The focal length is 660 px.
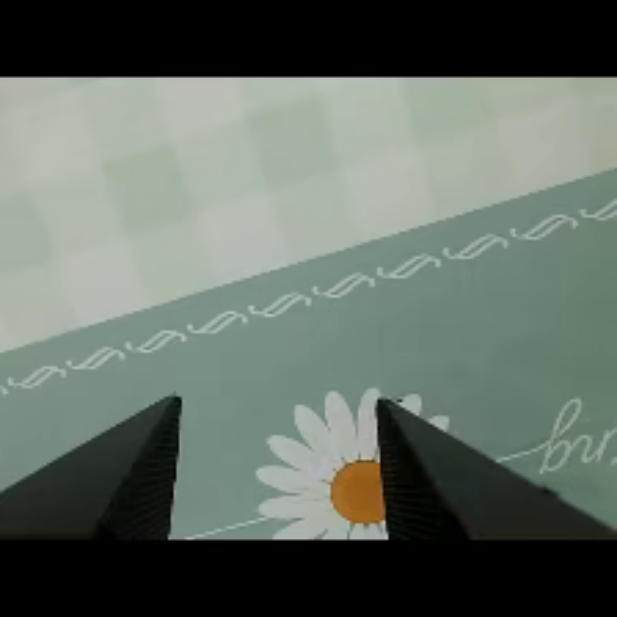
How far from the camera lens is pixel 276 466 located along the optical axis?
364 millimetres

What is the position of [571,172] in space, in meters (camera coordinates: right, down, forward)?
(0.142, -0.074, 0.331)

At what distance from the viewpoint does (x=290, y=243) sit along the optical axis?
1.125ft

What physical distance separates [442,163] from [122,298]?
0.180 m

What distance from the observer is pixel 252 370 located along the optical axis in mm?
355

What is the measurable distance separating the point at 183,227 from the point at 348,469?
158 millimetres

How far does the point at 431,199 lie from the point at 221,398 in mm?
152

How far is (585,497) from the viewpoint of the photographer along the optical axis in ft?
1.180

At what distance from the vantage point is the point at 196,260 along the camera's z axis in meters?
0.346

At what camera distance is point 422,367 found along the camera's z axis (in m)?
0.351

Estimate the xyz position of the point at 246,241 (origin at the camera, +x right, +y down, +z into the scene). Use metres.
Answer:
(-0.021, -0.041, 0.344)

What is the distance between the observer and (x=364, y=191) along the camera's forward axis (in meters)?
0.337

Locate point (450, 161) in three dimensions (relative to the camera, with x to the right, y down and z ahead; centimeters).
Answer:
(8.2, -8.0, 33.3)

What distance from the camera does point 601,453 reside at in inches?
13.97

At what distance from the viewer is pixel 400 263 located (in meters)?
0.342

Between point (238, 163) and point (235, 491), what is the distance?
178 millimetres

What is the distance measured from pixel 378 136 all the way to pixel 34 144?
0.176m

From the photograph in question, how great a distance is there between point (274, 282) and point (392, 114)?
10.3 centimetres
